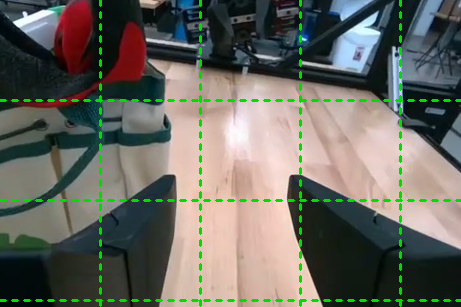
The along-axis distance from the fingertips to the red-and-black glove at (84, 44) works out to 0.104 metres.
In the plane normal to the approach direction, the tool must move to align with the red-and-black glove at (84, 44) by 0.087 metres left and 0.044 metres up.
